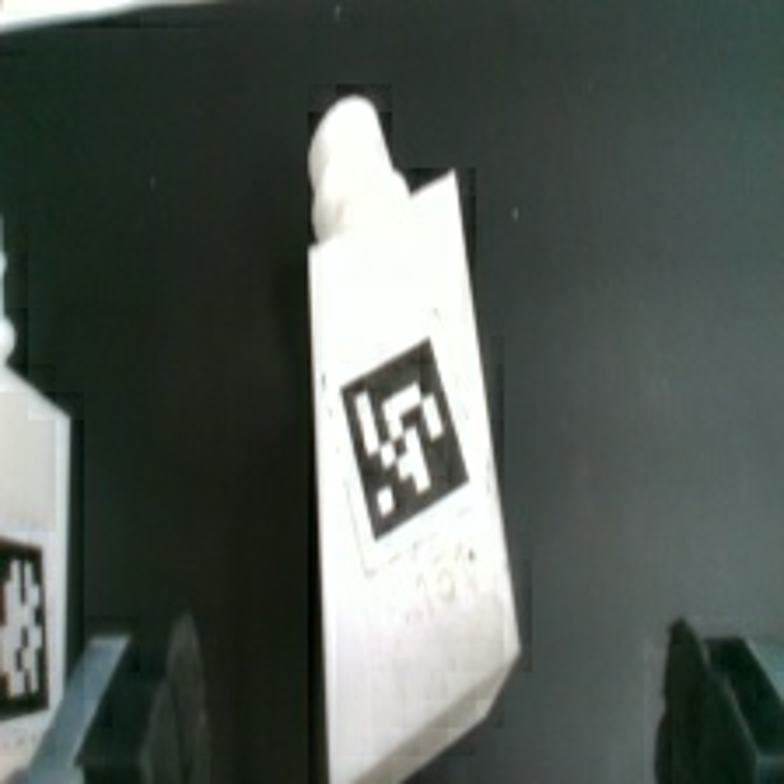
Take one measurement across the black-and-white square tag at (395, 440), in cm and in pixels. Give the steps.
Actual size ≈ 1.9 cm
Opposite edges: (353, 451), (452, 426)
Size in the image = √((452 − 353)² + (451 − 426)²) = 102 px
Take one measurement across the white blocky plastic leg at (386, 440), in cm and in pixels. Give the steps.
Actual size ≈ 3.3 cm
Opposite edges: (315, 443), (487, 436)
Size in the image = √((487 − 315)² + (443 − 436)²) = 172 px
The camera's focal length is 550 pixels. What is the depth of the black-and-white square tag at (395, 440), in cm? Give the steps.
Distance from the camera = focal length × actual size ÷ size in the image = 550 × 1.9 ÷ 102 = 10.2 cm
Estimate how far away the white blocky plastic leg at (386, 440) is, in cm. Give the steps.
Distance from the camera = focal length × actual size ÷ size in the image = 550 × 3.3 ÷ 172 = 10.6 cm
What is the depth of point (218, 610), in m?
0.13
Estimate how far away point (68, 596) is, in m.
0.13
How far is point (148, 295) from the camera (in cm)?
15.5
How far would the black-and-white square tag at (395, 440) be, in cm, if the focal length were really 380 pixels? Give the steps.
Distance from the camera = focal length × actual size ÷ size in the image = 380 × 1.9 ÷ 102 = 7.1 cm
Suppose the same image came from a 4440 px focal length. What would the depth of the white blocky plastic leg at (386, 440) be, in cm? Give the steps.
Distance from the camera = focal length × actual size ÷ size in the image = 4440 × 3.3 ÷ 172 = 85.2 cm
